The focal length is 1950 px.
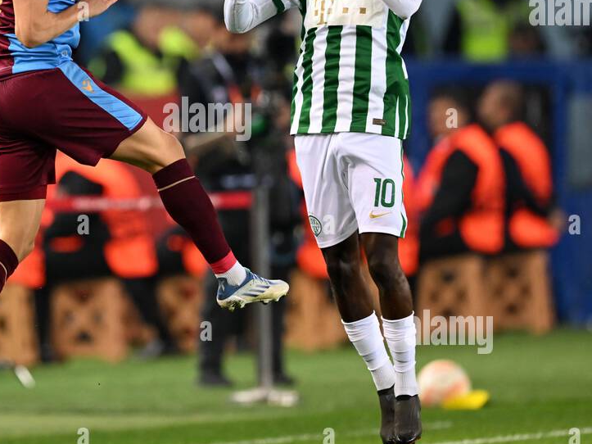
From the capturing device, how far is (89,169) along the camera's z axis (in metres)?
13.9

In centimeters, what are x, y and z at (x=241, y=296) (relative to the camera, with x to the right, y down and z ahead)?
(-22, 30, 800)

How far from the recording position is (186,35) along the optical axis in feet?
55.1

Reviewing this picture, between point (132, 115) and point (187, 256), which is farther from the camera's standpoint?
point (187, 256)

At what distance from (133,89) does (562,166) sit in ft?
12.0

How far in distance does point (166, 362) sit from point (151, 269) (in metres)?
0.69

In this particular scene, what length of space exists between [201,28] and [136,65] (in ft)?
2.24

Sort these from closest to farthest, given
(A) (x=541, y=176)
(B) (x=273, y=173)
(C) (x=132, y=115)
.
(C) (x=132, y=115), (B) (x=273, y=173), (A) (x=541, y=176)

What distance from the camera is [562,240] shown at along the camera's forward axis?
15.2 m

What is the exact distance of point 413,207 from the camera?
14653 millimetres

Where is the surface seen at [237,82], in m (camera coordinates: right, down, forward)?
(-0.38, -0.90, 12.57)

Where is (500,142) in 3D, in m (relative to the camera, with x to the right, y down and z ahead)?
(1.57, -0.61, 15.07)

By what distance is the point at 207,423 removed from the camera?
10.6 meters

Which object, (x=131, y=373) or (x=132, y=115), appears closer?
(x=132, y=115)

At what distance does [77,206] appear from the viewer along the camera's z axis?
42.3 ft

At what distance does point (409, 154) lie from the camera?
15.6 meters

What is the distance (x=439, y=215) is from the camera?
14.4 metres

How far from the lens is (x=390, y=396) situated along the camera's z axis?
8392 mm

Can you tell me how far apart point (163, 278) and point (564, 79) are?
3802mm

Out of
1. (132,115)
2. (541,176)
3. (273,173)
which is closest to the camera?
(132,115)

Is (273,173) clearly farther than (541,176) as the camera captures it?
No

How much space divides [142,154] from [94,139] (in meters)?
0.24

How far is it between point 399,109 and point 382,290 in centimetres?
77
